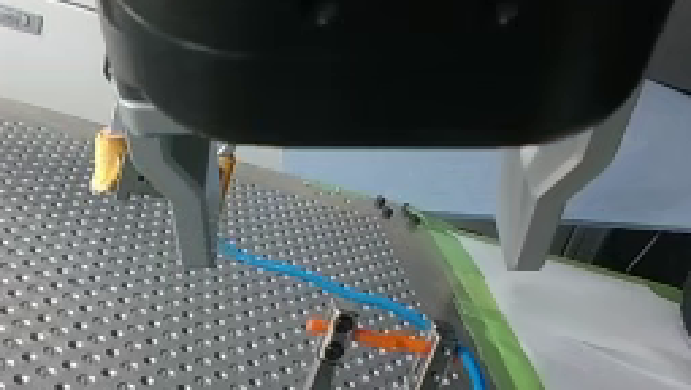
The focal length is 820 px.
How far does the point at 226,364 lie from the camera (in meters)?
0.464

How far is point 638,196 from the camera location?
978mm

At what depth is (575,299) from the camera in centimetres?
79.4

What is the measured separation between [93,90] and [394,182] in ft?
1.847

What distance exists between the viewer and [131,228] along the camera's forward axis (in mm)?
593

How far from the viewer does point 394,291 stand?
649 millimetres

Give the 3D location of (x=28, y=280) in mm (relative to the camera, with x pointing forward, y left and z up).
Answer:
(478, 188, -51)

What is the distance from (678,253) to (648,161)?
0.246 m

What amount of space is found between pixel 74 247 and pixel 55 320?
97 millimetres

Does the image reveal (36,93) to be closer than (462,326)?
No

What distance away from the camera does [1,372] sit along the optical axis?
15.31 inches

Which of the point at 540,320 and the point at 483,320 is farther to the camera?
the point at 540,320

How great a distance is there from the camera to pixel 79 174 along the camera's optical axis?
25.83 inches

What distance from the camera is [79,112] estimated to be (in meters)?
1.239

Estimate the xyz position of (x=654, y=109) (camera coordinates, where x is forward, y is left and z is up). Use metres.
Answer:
(1.210, -0.440, 0.122)

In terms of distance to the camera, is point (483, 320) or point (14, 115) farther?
point (14, 115)

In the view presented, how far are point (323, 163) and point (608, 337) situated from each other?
342 mm
